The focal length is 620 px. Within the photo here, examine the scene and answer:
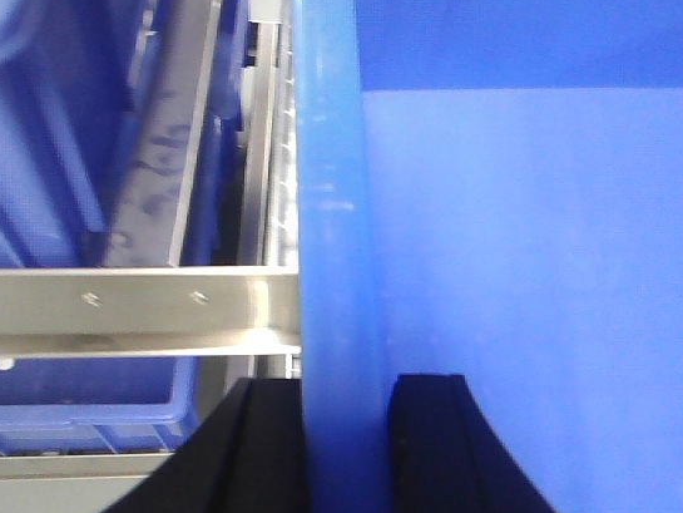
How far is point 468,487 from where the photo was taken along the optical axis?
0.267 ft

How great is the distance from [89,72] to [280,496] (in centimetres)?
28.9

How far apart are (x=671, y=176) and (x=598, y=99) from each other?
5.2 cm

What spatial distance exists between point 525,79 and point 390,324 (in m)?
0.14

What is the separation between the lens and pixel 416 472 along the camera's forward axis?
0.277 ft

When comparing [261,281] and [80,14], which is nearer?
[80,14]

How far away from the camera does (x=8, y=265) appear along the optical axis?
337 millimetres

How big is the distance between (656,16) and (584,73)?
0.05 metres

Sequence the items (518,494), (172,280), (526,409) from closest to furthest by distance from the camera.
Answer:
(518,494)
(526,409)
(172,280)

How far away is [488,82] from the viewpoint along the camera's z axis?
30.3cm

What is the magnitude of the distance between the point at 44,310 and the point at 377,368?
0.31m

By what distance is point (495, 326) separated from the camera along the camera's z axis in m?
0.28

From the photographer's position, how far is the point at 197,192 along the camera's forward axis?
39.1cm

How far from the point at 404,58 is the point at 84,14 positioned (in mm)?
155

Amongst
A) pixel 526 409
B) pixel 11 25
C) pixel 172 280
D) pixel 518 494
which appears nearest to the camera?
pixel 518 494

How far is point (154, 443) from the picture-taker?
2.436 ft

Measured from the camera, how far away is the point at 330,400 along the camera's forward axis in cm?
9.8

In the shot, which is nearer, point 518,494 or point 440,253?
point 518,494

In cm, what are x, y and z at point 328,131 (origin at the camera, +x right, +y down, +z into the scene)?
(-0.2, -2.3, 11.4)

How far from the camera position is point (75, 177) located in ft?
1.05

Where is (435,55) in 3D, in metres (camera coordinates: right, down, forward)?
(0.046, -0.098, 0.300)

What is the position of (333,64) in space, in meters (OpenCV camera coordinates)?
(-0.002, -0.038, 0.122)

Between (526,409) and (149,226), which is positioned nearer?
(526,409)
